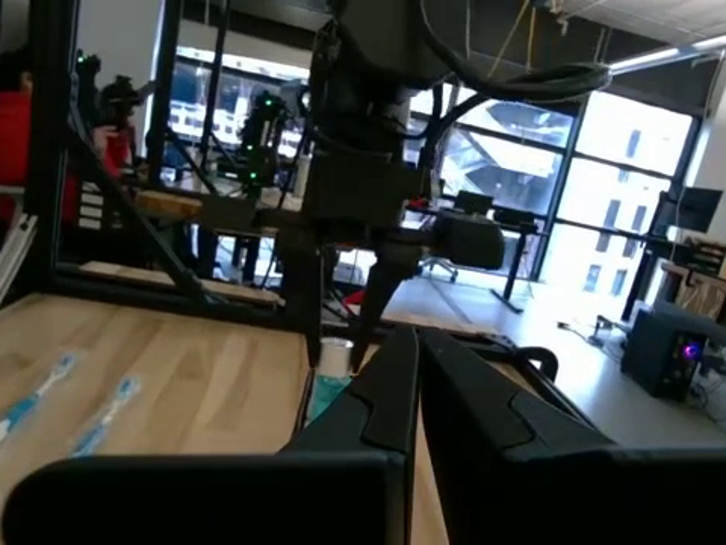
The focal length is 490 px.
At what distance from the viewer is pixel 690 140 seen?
4700 mm

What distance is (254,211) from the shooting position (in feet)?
0.934

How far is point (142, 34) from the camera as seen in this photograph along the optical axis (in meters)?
3.173

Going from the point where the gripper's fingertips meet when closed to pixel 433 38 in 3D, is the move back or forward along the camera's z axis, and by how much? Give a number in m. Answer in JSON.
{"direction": "forward", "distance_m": 0.102}

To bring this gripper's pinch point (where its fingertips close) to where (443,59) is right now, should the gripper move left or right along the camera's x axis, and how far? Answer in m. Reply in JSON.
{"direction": "right", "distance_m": 0.022}

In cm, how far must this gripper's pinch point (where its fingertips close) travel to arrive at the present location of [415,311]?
348.8

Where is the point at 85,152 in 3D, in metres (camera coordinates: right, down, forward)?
(-0.369, -0.160, 0.662)

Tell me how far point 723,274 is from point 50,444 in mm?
3758

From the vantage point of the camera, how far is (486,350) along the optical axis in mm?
796

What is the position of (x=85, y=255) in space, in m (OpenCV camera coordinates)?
(-0.948, -0.060, 1.708)

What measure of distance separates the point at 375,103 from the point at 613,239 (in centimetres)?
518.8

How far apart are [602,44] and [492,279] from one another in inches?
92.72

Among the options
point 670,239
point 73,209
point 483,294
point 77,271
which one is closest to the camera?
point 77,271

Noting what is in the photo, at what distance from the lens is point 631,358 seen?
3254 millimetres

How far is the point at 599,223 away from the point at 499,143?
51.67 inches

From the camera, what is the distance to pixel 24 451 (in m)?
0.389

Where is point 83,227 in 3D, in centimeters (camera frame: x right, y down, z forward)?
(-94.4, -15.1, 169.2)

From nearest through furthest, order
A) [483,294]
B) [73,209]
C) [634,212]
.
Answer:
[73,209] → [483,294] → [634,212]

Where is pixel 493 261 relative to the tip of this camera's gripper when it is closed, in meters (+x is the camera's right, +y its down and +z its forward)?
(0.063, -0.024, 0.179)

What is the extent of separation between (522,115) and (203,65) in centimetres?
287.3

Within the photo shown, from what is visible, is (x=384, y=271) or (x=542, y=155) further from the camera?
(x=542, y=155)

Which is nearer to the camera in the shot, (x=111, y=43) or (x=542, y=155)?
(x=111, y=43)

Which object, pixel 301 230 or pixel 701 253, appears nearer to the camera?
pixel 301 230

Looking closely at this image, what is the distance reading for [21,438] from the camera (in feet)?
1.323

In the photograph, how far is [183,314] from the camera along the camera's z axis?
725mm

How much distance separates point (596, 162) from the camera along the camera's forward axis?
15.526 ft

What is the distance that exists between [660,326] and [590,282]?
1.924 meters
